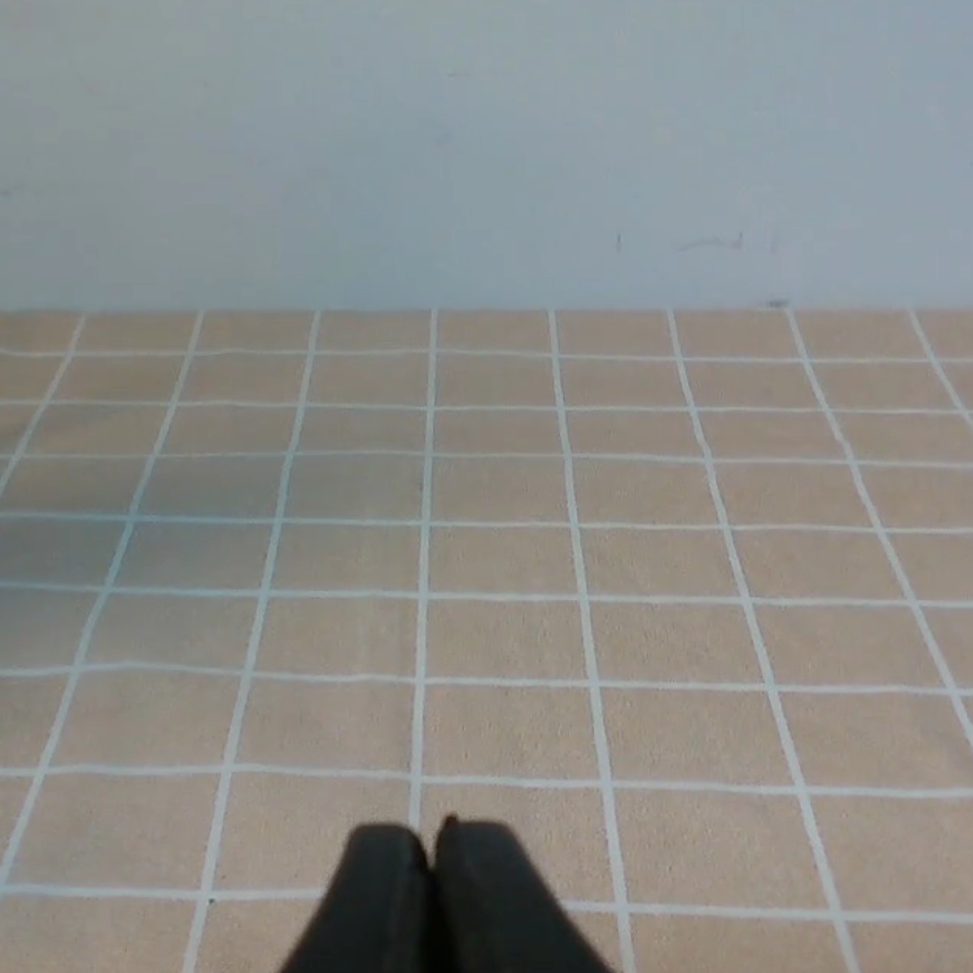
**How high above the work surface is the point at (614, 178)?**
0.060 m.

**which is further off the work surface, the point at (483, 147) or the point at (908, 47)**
The point at (908, 47).

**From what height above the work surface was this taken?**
0.252 m.

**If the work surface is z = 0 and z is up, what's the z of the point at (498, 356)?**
0.000 m.

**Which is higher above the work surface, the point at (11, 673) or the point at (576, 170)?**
The point at (576, 170).

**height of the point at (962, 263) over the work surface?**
0.024 m.

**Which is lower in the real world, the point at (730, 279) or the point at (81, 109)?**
The point at (730, 279).

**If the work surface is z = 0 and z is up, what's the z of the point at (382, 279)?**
0.017 m.

